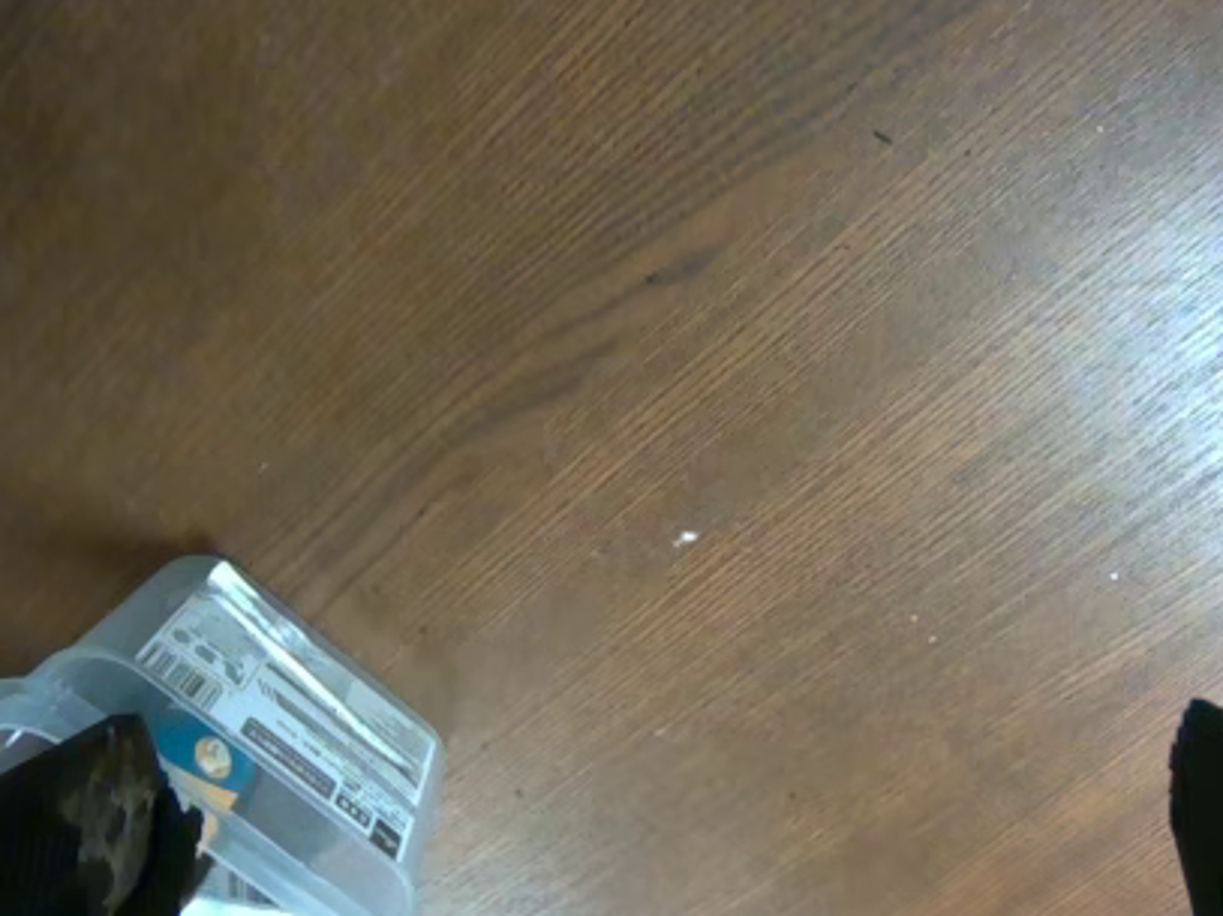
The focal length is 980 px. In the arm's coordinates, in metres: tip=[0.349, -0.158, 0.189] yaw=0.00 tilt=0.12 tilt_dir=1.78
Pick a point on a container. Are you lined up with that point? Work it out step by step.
Container: pixel (301, 761)
Going straight down, the gripper lands at: (653, 327)
Offset right in the picture ≈ -0.096 m
Offset up in the picture ≈ -0.111 m
Picture right, in the arm's axes = (cos(yaw), sin(yaw)) = (cos(0.00), sin(0.00)) = (1.000, 0.000)
Picture up, in the arm's axes = (-sin(yaw), cos(yaw)) = (0.000, 1.000)
Move = offset right × picture right + offset up × picture up = -0.096 × (1.000, 0.000) + (-0.111) × (0.000, 1.000) = (-0.096, -0.111) m
Target = tip + move = (0.349, -0.158) + (-0.096, -0.111) = (0.253, -0.269) m
Length of the move = √((-0.096)² + (-0.111)²) = 0.147 m
Lined up (within 0.02 m)? 0.147 ≥ 0.02, so no
